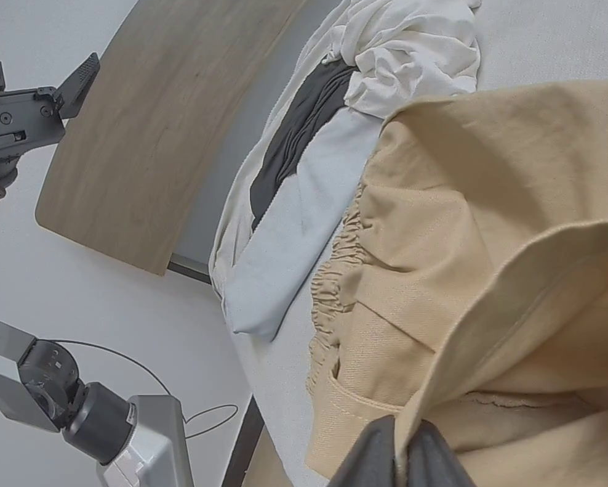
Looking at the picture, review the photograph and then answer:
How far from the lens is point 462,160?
0.484ft

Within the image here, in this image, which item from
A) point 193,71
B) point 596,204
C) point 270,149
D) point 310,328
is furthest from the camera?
point 193,71

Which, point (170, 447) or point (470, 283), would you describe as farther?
point (170, 447)

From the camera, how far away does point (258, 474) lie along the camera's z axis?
1.166 meters

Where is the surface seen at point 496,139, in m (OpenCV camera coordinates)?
(0.085, -0.049, 0.124)

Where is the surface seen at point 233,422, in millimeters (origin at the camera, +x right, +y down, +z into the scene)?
(-307, 686, 1175)

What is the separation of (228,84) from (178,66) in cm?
13.9

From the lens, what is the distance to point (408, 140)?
17.4 centimetres

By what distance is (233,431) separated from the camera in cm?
118.4

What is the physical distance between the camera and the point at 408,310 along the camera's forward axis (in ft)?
0.355

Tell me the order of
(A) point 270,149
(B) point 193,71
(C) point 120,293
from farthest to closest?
1. (C) point 120,293
2. (B) point 193,71
3. (A) point 270,149

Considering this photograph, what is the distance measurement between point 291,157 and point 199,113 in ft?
1.686

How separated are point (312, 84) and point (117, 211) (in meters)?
0.620

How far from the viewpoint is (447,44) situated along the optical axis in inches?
8.65

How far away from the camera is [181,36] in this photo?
30.37 inches

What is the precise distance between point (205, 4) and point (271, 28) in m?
0.196

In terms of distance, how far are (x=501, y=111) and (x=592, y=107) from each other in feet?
0.135

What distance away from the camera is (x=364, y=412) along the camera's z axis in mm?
100

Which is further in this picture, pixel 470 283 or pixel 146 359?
pixel 146 359

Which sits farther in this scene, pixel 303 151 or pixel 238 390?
pixel 238 390

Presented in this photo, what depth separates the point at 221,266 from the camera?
77.5 centimetres

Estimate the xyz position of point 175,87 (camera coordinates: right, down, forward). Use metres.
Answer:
(-0.351, -0.398, 0.797)

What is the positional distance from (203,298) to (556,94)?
1.022 metres
